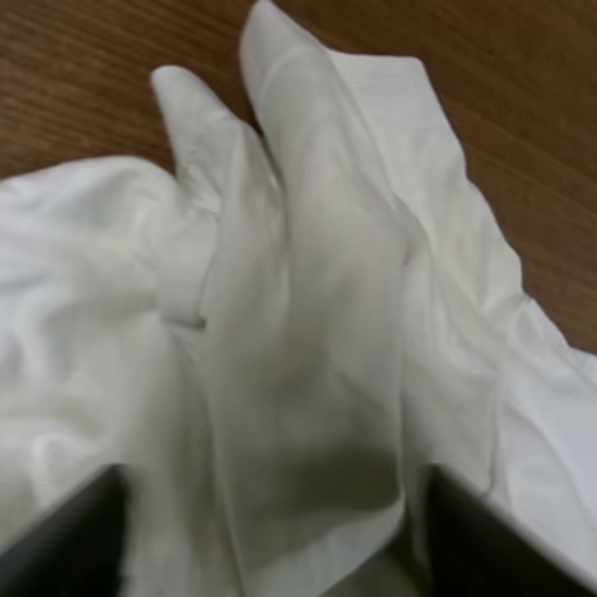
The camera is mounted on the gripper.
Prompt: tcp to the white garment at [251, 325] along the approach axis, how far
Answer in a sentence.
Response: The along-axis distance from the fingertips to the white garment at [251, 325] works out to 0.018 meters.

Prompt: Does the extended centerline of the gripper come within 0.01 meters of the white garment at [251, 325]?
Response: No.

